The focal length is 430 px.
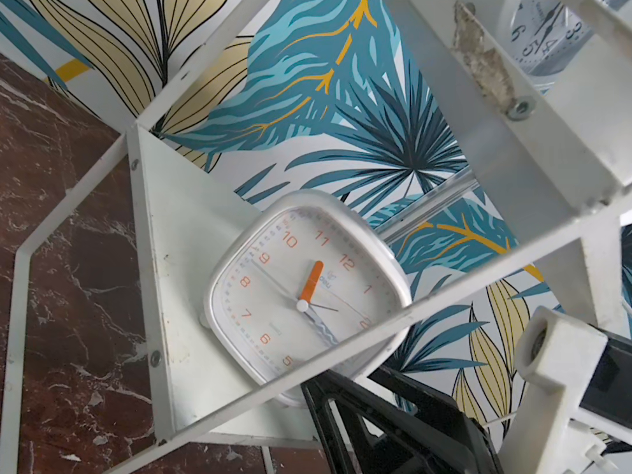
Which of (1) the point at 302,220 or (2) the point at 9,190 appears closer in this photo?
(1) the point at 302,220

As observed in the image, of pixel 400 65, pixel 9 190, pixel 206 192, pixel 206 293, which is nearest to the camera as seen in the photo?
pixel 206 293

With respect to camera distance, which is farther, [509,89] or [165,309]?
[165,309]

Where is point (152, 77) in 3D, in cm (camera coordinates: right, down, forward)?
(-22.4, -20.1, 57.2)

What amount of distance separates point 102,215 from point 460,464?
1.351 feet

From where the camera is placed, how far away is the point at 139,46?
53.7cm

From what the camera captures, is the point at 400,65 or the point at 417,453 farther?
the point at 400,65

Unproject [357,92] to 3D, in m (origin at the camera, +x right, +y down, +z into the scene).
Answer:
(0.058, -0.212, 0.724)

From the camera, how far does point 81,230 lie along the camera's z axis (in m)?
0.408

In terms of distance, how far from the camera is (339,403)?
0.709 ft

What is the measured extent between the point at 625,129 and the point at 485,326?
733 millimetres

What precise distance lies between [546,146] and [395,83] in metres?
0.636

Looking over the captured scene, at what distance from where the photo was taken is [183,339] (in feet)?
0.682

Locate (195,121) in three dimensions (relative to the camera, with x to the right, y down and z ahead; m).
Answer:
(-0.186, -0.162, 0.643)

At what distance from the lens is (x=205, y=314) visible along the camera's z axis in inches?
8.79

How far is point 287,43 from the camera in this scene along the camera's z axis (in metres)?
0.616

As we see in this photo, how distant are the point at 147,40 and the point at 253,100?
0.570 ft

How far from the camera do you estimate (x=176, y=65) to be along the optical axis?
0.573m

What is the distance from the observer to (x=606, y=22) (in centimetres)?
14.4

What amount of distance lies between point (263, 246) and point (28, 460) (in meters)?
0.219

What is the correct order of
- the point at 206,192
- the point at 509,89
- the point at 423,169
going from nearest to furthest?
the point at 509,89 < the point at 206,192 < the point at 423,169

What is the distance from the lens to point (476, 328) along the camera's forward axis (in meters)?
0.845

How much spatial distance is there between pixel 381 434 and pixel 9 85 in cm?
48.5
